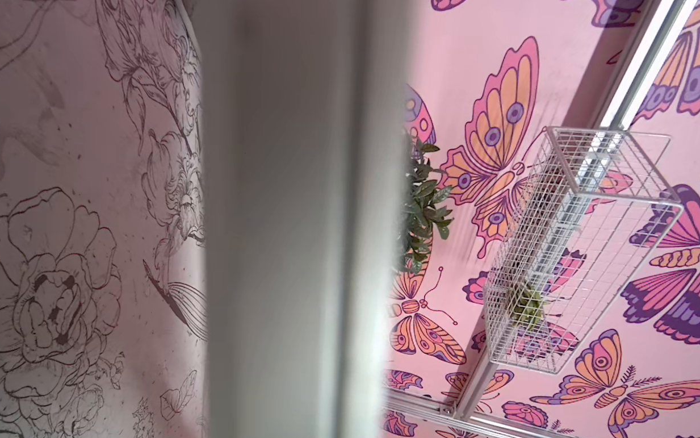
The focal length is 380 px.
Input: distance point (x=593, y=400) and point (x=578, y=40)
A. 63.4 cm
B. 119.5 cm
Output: A
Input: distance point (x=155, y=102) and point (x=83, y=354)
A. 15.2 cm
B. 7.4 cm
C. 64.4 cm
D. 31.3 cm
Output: A
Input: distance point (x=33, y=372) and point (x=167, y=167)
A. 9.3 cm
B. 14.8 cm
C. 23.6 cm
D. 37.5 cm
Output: B
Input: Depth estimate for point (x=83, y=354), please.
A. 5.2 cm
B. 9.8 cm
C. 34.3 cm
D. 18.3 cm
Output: D
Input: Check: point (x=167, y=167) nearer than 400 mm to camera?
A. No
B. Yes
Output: B
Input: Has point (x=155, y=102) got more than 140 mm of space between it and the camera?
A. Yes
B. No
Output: A
